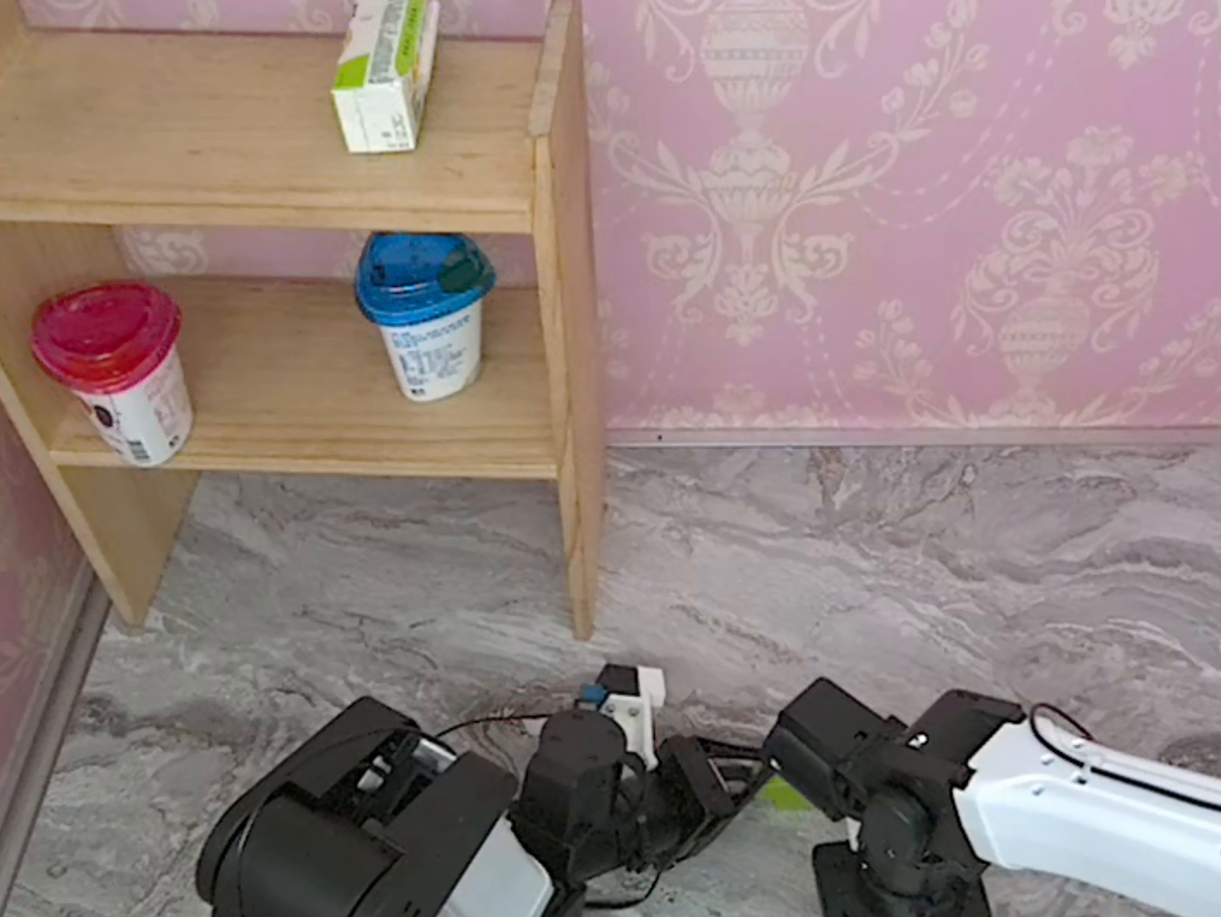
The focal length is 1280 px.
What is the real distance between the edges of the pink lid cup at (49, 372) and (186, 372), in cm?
8.5
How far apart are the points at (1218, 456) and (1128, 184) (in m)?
0.31
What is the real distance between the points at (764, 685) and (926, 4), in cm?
53.4
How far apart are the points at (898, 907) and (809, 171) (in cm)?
59.1
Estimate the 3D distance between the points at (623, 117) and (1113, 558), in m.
0.57
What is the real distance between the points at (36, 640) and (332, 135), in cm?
58.6
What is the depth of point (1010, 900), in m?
0.93
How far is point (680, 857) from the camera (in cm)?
92.3
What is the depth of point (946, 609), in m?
1.10
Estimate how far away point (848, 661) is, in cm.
107.3
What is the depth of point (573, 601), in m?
1.04
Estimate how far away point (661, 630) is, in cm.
109.0
